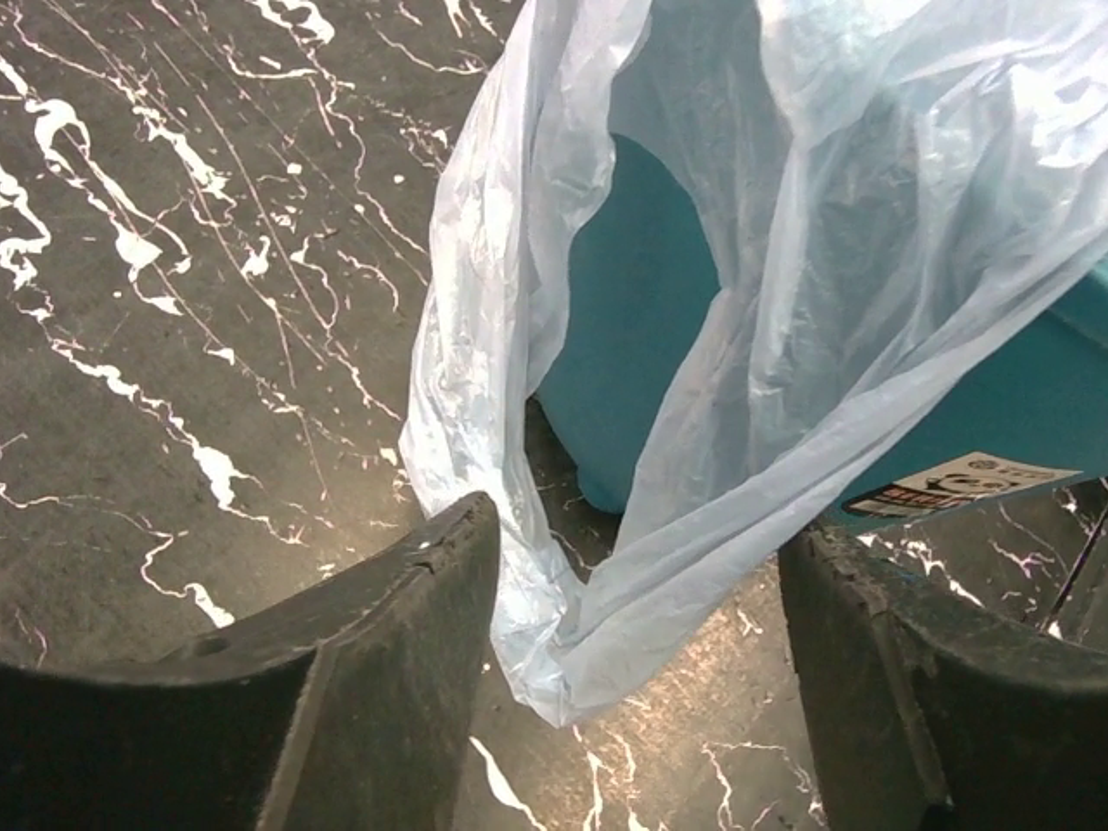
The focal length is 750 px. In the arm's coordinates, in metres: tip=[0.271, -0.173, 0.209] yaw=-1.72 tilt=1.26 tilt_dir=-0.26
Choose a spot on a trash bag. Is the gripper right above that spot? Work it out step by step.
Trash bag: pixel (923, 148)
Going straight down, the gripper lands at: (635, 511)
Offset right in the image ≈ 0.011 m
Offset up in the image ≈ 0.029 m
Image right, in the arm's axes = (cos(yaw), sin(yaw)) = (cos(-1.72), sin(-1.72)) = (-0.149, -0.989)
Image up, in the arm's axes = (-sin(yaw), cos(yaw)) = (0.989, -0.149)
Move = offset right * image right + offset up * image up = 0.011 * (-0.149, -0.989) + 0.029 * (0.989, -0.149) = (0.027, -0.015) m
New position = tip + move = (0.271, -0.173) + (0.027, -0.015) = (0.298, -0.188) m
Distance to move = sqrt(0.027^2 + (-0.015)^2) = 0.031 m
Lined up (within 0.02 m)? 0.031 >= 0.02, so no
